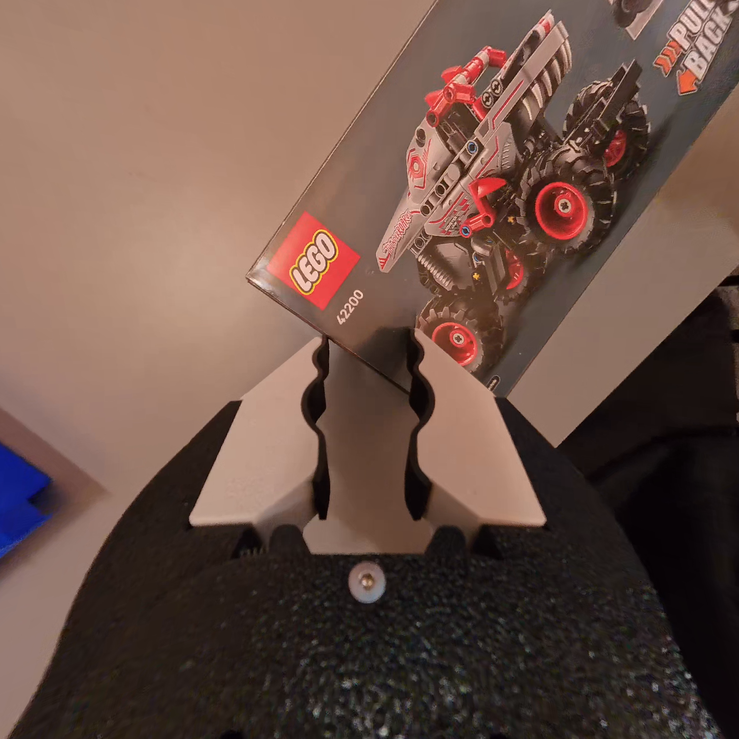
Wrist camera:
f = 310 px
Estimate how far from the lens the surface at <154, 252> is. Use meters.
Maybe 0.197 m.
Estimate how far from the lens the surface at <428, 140> is. Use meters.
Maybe 0.133 m.
Estimate how far from the lens the surface at <211, 382> is. Use meters.
Maybe 0.218 m.
Estimate how far from the lens the surface at <10, 203> is. Use meters.
Maybe 0.178 m.
Estimate how far from the lens the surface at <678, 335> is. Use meters.
Maybe 0.326 m.
